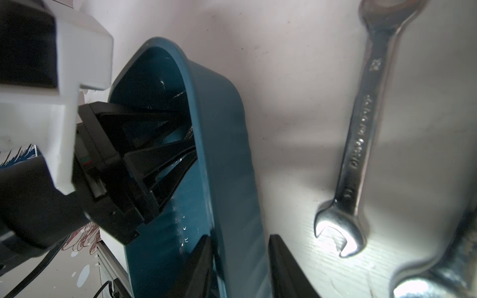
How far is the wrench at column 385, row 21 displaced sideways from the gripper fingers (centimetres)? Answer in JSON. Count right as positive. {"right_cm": 7.6}
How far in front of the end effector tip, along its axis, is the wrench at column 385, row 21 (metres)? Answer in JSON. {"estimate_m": 0.043}
